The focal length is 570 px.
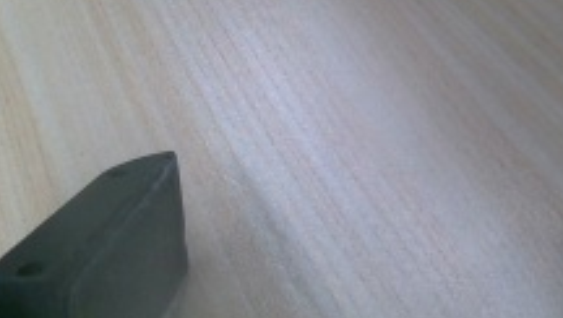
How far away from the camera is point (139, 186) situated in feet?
0.26

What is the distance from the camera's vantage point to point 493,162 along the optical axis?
0.345 feet

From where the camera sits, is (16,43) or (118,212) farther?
(16,43)

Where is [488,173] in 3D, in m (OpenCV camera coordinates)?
(0.040, 0.003, 0.104)

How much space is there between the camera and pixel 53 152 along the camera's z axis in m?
0.12

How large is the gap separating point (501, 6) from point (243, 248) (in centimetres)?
7.8

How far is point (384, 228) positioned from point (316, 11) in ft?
0.18

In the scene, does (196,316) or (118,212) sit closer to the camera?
(118,212)

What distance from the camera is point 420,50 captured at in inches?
4.71

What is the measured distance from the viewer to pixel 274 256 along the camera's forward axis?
0.337 ft

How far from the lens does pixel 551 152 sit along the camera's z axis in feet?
0.34

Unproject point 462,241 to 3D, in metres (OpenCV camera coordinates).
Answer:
(0.033, 0.015, 0.099)

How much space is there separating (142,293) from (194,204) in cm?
3.4

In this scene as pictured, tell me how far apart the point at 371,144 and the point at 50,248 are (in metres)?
0.06

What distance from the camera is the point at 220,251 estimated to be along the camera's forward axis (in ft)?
0.34

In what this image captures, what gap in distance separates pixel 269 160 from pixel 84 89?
0.04m

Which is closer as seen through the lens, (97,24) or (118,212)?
(118,212)

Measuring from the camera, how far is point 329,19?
0.13m

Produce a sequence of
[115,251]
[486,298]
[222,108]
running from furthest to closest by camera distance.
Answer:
[222,108] > [486,298] > [115,251]

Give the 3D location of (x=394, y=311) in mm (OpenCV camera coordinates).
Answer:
(19, 26, 95)

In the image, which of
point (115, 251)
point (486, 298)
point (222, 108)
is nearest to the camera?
point (115, 251)

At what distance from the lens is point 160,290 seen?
0.277 feet
